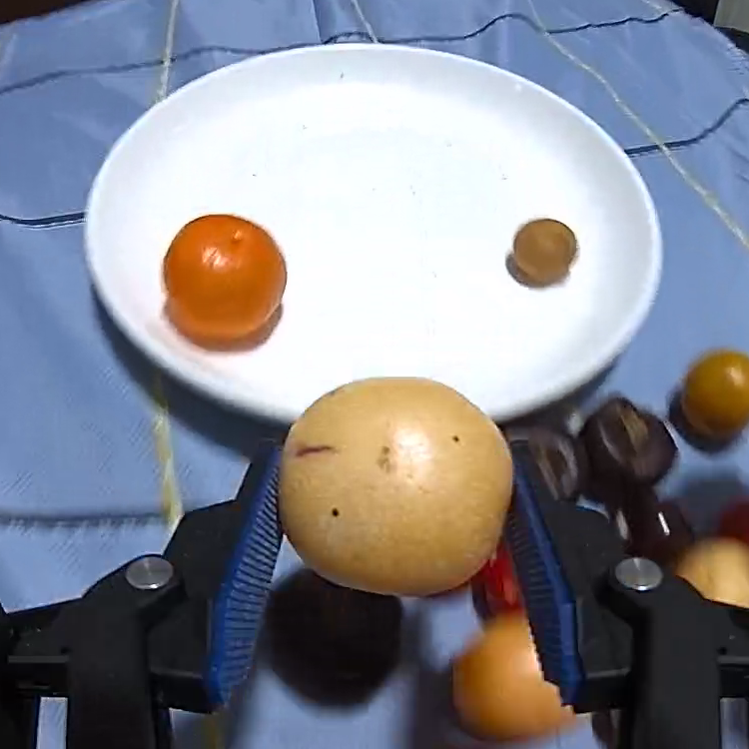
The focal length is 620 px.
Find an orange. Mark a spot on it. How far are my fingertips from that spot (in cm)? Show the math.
Where the fingertips would meet: pixel (390, 467), depth ~ 13.1 cm
Orange: pixel (226, 264), depth ~ 21.2 cm
Ahead = object depth - fingertip depth = 21.2 - 13.1 = 8.1 cm
Right of the fingertips ~ -5.8 cm
Down from the fingertips ~ -5.0 cm
Distance = sqrt(ahead**2 + right**2 + down**2) = sqrt(8.1**2 + (-5.8)**2 + (-5.0)**2) = 11.1 cm
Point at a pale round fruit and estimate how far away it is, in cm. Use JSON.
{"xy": [397, 470], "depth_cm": 9.6}
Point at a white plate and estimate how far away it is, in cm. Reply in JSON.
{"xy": [391, 169], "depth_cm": 31.6}
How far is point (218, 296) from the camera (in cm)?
21.1
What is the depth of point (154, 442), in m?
0.211
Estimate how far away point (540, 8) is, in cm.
48.3
